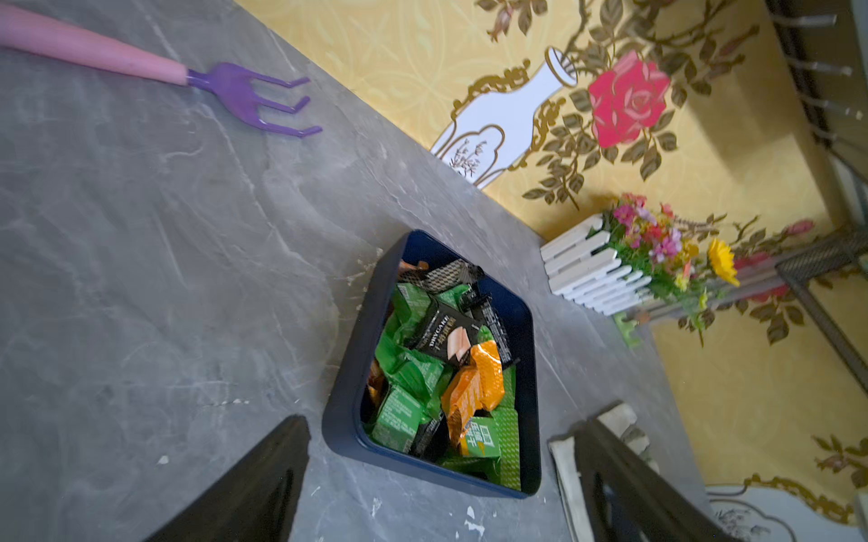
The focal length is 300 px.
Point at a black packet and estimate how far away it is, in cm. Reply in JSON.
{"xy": [444, 320], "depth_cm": 25.9}
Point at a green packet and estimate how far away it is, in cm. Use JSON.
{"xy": [399, 416], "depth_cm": 23.3}
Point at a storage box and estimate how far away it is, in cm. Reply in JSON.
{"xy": [345, 435], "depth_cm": 20.1}
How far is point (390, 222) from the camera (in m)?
0.366
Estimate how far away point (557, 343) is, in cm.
47.6
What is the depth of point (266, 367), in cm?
22.4
